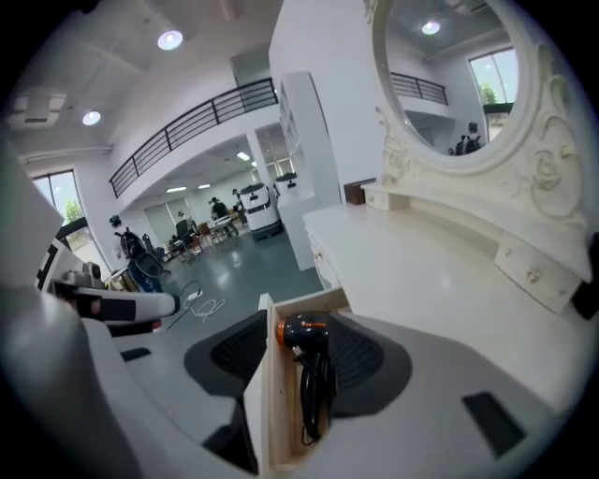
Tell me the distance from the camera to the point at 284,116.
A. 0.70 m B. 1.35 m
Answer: B.
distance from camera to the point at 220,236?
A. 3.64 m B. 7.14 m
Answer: A.
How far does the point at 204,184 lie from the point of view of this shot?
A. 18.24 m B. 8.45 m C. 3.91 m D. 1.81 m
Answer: C.
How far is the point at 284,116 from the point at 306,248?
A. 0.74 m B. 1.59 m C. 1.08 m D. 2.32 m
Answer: B.
